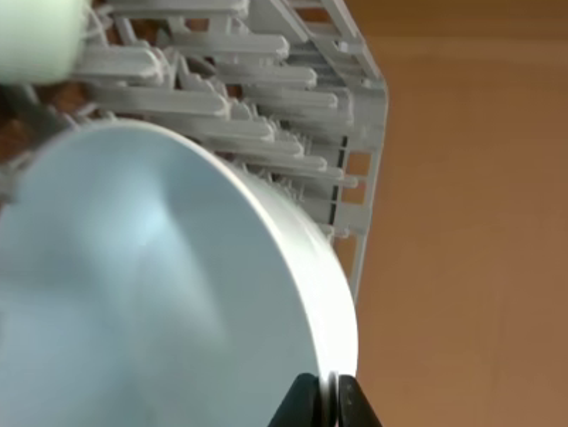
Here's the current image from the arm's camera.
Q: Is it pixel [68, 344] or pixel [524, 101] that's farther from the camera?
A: Pixel [524, 101].
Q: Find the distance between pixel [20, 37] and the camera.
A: About 12.0 cm.
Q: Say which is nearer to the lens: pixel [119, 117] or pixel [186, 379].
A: Pixel [186, 379] is closer.
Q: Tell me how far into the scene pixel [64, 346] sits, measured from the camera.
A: I'd estimate 14.7 cm.
